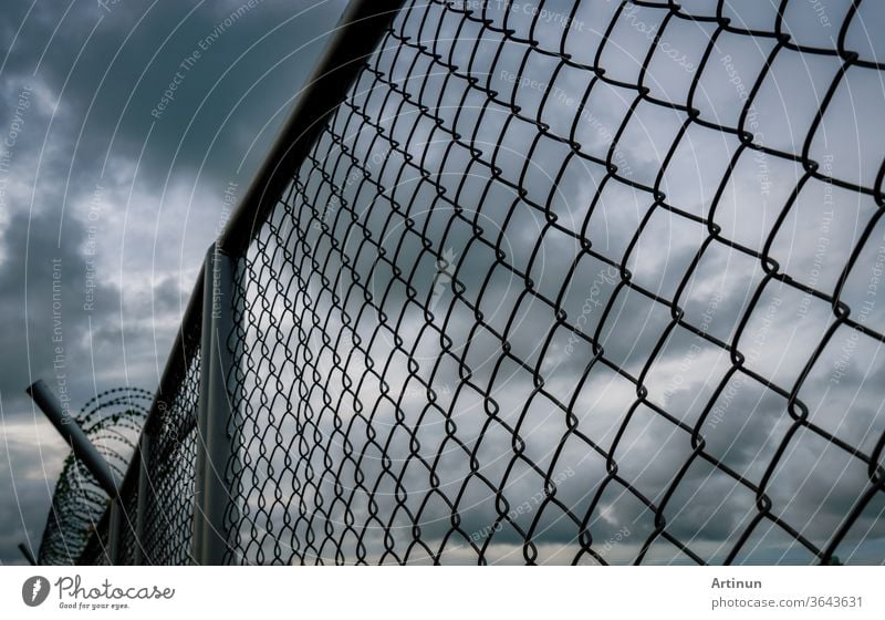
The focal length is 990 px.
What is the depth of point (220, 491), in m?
1.674
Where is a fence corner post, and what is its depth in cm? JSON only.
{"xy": [215, 415], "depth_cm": 171.9}
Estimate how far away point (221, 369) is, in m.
1.737
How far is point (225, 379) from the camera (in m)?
1.731
